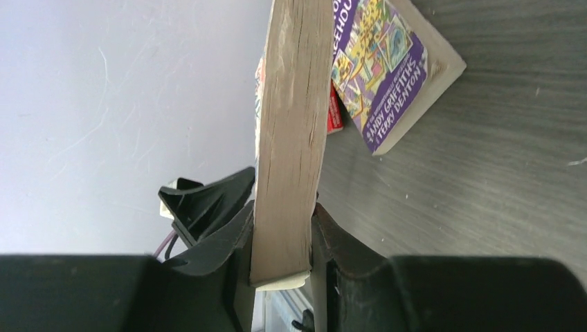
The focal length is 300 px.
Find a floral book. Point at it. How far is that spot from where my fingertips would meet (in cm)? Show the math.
Where the fingertips would meet: at (283, 206), depth: about 14.9 cm
Floral book: at (398, 66), depth: about 29.1 cm
Ahead = object depth - fingertip depth = 29.1 - 14.9 = 14.2 cm
Right of the fingertips: about 10.9 cm
Down from the fingertips: about -11.9 cm
Straight-line distance = sqrt(ahead^2 + right^2 + down^2) = sqrt(14.2^2 + 10.9^2 + (-11.9)^2) = 21.5 cm
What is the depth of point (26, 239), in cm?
50.9
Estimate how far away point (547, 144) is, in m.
0.214
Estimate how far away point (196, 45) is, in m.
0.535
